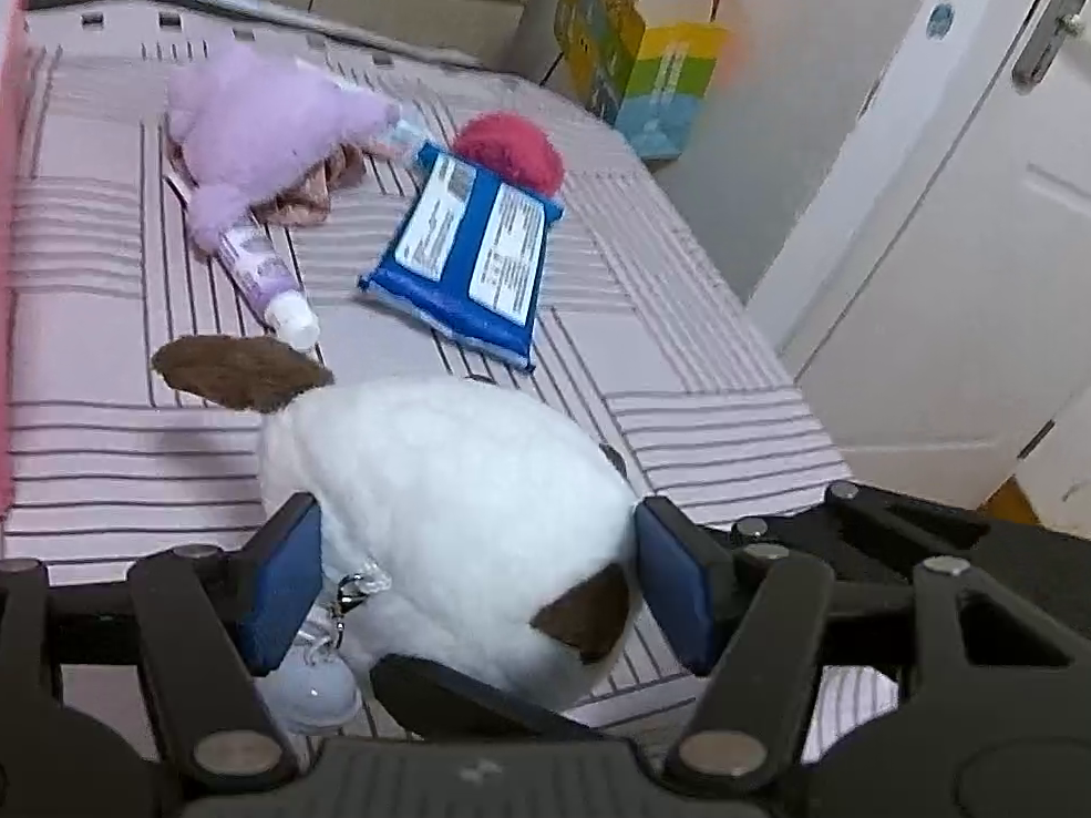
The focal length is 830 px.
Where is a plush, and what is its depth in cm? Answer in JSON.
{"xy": [480, 514], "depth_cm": 15.0}
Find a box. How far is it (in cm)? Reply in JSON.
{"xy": [640, 49], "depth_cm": 80.9}
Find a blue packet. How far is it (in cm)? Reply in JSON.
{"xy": [462, 264], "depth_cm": 38.4}
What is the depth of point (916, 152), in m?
0.748
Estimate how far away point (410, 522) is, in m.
0.151
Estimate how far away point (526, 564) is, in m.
0.147
